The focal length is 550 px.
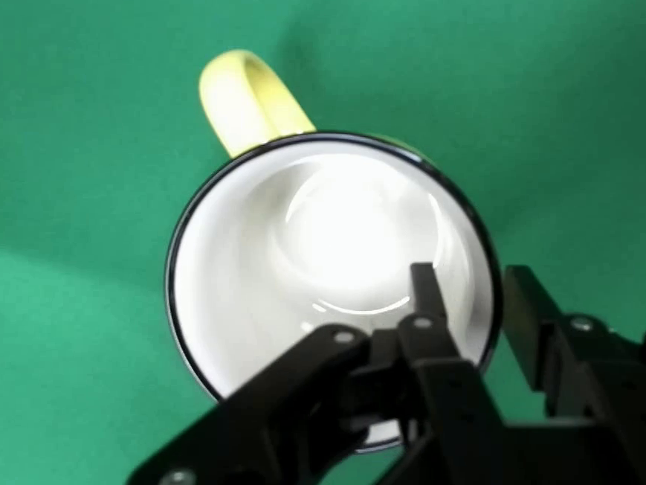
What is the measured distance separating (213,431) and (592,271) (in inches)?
7.14

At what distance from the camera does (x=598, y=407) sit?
0.090 meters

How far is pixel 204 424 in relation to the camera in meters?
0.095

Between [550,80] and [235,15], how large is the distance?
0.126 m

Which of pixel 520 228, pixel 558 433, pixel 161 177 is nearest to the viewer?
pixel 558 433

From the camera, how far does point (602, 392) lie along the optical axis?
0.091m

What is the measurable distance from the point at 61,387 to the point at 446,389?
0.244m

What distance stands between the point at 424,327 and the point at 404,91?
12.1 cm

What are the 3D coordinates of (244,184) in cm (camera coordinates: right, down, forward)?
(-2.3, -1.7, 16.6)

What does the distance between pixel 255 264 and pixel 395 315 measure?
0.056 metres

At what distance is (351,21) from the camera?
8.32 inches

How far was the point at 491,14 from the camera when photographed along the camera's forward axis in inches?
7.93

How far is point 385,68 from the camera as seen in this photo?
213mm

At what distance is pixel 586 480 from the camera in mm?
80

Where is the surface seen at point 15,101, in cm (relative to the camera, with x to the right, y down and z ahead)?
(-13.0, -6.0, 24.6)

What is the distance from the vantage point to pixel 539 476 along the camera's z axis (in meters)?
0.080

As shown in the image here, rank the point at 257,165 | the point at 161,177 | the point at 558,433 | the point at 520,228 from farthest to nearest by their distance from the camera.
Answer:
the point at 161,177 > the point at 520,228 > the point at 257,165 > the point at 558,433

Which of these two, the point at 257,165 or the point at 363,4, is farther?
the point at 363,4

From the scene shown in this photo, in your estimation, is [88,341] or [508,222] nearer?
[508,222]

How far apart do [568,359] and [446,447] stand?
0.045 meters

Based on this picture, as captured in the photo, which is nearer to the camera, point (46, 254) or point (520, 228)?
point (520, 228)

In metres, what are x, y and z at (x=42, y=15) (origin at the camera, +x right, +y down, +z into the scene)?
(-0.113, -0.093, 0.234)

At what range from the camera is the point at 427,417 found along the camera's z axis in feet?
0.298
